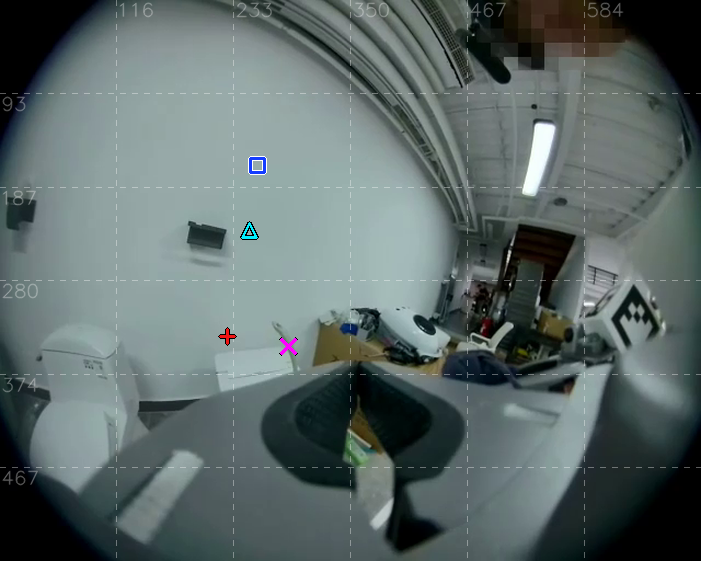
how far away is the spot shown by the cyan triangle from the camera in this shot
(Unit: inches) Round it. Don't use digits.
thirty inches
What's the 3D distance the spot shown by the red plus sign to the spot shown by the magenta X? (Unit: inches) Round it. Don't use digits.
twenty-five inches
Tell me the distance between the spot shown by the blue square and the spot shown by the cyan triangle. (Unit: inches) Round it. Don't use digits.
fourteen inches
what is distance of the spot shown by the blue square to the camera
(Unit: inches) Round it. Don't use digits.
twenty-eight inches
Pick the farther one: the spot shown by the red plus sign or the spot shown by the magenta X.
the spot shown by the red plus sign
